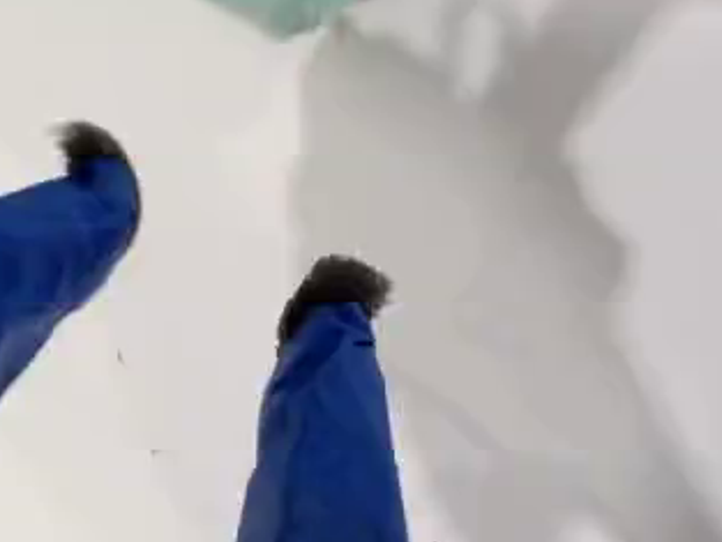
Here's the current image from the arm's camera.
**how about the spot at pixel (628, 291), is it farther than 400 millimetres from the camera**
Nope.

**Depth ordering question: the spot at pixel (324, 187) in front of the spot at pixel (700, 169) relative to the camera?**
Nope.

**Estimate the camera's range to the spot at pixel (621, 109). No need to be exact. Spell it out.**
Two hundred one millimetres.

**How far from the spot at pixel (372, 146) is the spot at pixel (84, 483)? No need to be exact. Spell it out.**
One hundred thirty-five millimetres.

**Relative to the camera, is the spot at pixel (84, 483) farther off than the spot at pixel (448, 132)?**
Yep.

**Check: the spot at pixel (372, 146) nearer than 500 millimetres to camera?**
Yep.

